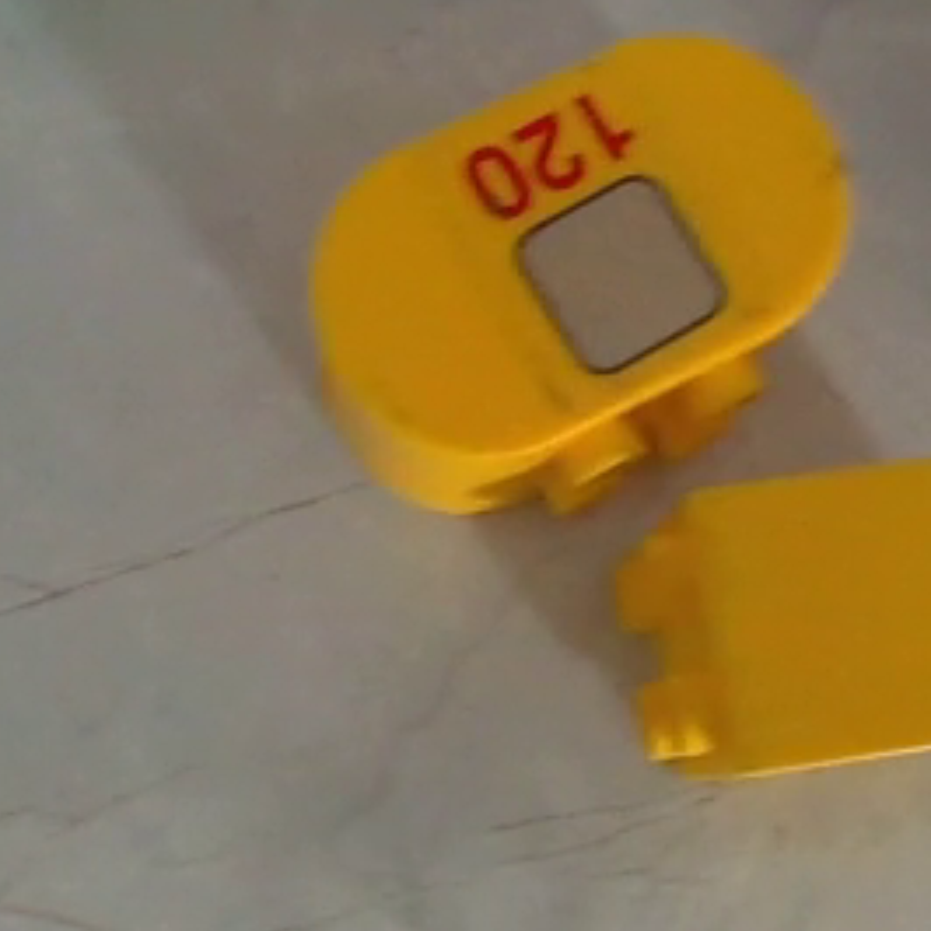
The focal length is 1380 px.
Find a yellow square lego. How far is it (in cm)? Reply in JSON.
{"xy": [852, 610], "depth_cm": 14.9}
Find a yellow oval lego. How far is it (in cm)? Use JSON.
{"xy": [582, 267], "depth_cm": 15.3}
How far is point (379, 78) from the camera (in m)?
0.19
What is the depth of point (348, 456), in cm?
18.2
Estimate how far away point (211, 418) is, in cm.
18.2
